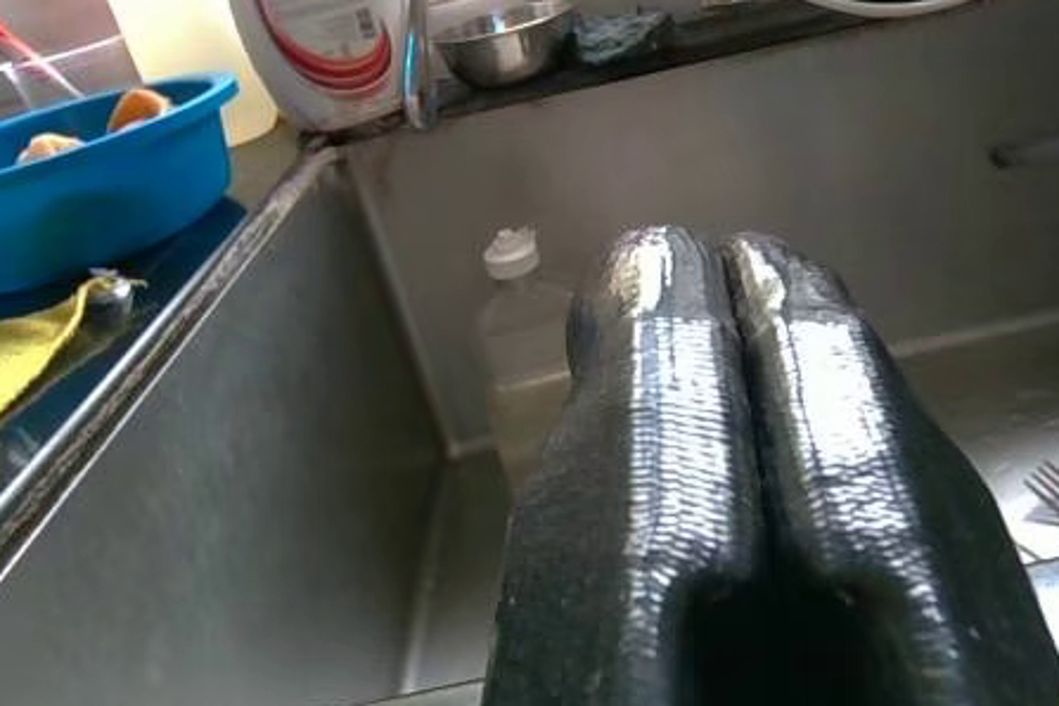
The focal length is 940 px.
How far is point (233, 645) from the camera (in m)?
0.316
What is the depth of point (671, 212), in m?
0.583
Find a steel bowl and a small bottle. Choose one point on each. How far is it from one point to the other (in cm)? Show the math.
Steel bowl: at (508, 46), depth ≈ 53.4 cm
Small bottle: at (524, 318), depth ≈ 51.6 cm
Offset in the image plane ≈ 15.3 cm
Depth offset = 53.4 - 51.6 = 1.8 cm
Total distance = √(offset in the image plane² + depth offset²) = √(15.3² + 1.8²) = 15.4 cm
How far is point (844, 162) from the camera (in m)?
0.577
